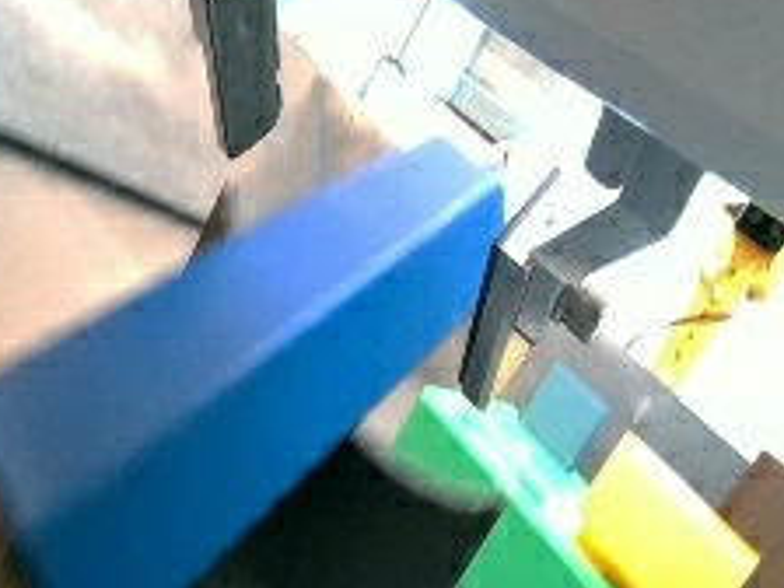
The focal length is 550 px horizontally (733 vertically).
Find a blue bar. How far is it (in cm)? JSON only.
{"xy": [127, 456], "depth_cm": 9.2}
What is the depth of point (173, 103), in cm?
42.1
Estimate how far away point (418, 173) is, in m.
0.160
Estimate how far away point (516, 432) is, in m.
0.415
